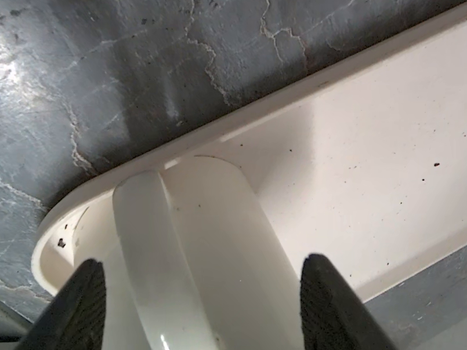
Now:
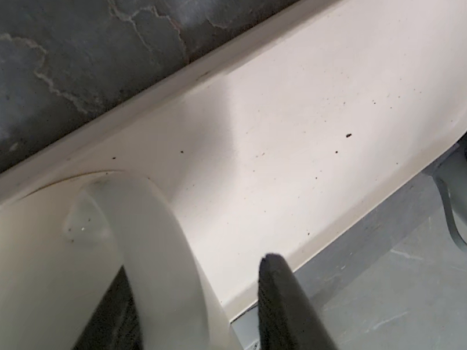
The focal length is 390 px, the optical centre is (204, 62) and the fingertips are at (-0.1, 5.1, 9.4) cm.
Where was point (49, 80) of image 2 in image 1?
[212, 76]
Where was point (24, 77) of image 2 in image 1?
[197, 72]
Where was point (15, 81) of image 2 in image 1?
[192, 74]
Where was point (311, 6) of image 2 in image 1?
[411, 37]
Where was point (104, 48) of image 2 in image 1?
[251, 56]
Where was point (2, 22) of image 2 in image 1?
[195, 32]
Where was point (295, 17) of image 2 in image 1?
[399, 45]
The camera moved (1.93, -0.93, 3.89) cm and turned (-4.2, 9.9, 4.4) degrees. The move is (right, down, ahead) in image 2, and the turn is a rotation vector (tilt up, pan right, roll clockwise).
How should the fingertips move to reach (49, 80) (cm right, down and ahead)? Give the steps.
Match in image 1: (212, 76)
Lens distortion: small
Corrected for the turn = (212, 76) rotated by (4.2, -9.9, -4.4) degrees = (144, 49)
Shift in x = 144 - 49 = 95 px
Pixels from centre = 144 - 204 = -60 px
Depth = (focal length * move right - pixels from centre * move ahead) / shift = (390 * 1.93 - (-60) * 3.89) / 95 = (752.7 - (-233.4)) / 95 = 986.1 / 95 = 10.4 cm
Right of the camera = (x - centre x) * depth / focal length = (49 - 204) * 10.4 / 390 = -4.1 cm
Down from the camera = (y - centre y) * depth / focal length = (80 - 62) * 10.4 / 390 = 0.5 cm
From the fingertips = (right, down, depth) - fingertips = (-4.1, 0.5, 10.4) - (-0.1, 5.1, 9.4) = (-4.0, -4.6, 1.0) cm
Would the fingertips close on that exact spot? no
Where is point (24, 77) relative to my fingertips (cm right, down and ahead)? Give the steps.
Match in image 1: (197, 72)
Lens distortion: small
Corrected for the turn = (197, 72) rotated by (4.2, -9.9, -4.4) degrees = (128, 46)
Shift in x = 128 - 24 = 104 px
Pixels from centre = 128 - 204 = -76 px
Depth = (focal length * move right - pixels from centre * move ahead) / shift = (390 * 1.93 - (-76) * 3.89) / 104 = (752.7 - (-295.64)) / 104 = 1048.34 / 104 = 10.1 cm
Right of the camera = (x - centre x) * depth / focal length = (24 - 204) * 10.1 / 390 = -4.7 cm
Down from the camera = (y - centre y) * depth / focal length = (77 - 62) * 10.1 / 390 = 0.4 cm
From the fingertips = (right, down, depth) - fingertips = (-4.7, 0.4, 10.1) - (-0.1, 5.1, 9.4) = (-4.6, -4.7, 0.7) cm
Would the fingertips close on that exact spot? no
